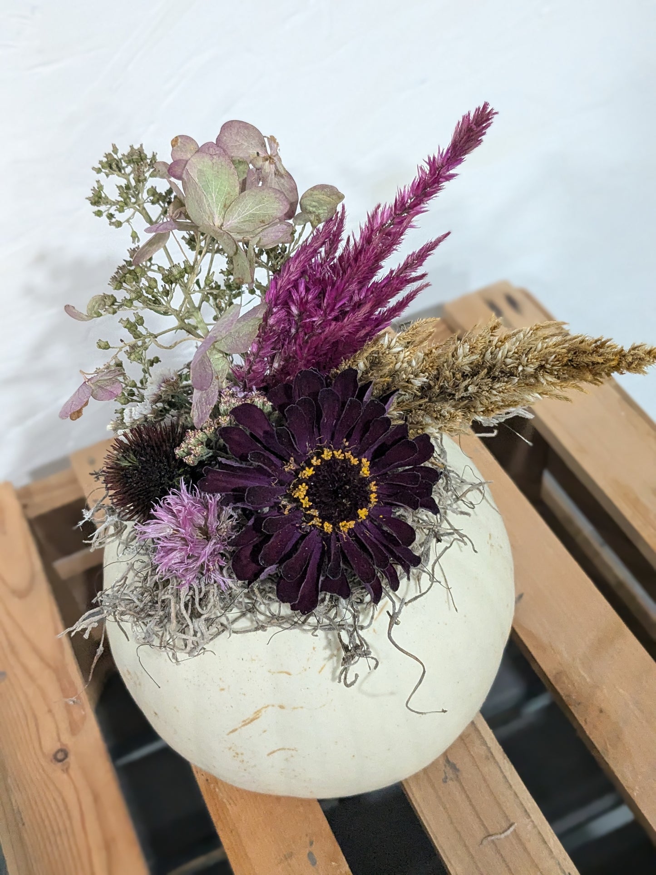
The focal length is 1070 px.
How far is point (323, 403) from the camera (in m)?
0.367
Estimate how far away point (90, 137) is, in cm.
48.3
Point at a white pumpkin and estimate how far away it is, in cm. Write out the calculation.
Pixel: (304, 701)
Edges: (165, 739), (511, 620)
Size in the image = √((511 - 165)² + (739 - 620)²) = 366 px
True size ≈ 14.0 cm
Depth = focal length × true size / size in the image = 1070 × 14.0 / 366 = 40.9 cm
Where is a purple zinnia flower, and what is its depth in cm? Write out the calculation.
Pixel: (323, 489)
Edges: (308, 370), (337, 594)
Size in the image = √((337 - 308)² + (594 - 370)²) = 226 px
True size ≈ 7.8 cm
Depth = focal length × true size / size in the image = 1070 × 7.8 / 226 = 36.9 cm
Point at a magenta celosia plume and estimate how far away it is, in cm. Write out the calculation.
Pixel: (351, 279)
Edges: (251, 387), (492, 111)
Size in the image = √((492 - 251)² + (387 - 111)²) = 366 px
True size ≈ 12.5 cm
Depth = focal length × true size / size in the image = 1070 × 12.5 / 366 = 36.5 cm
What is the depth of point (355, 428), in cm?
37.0
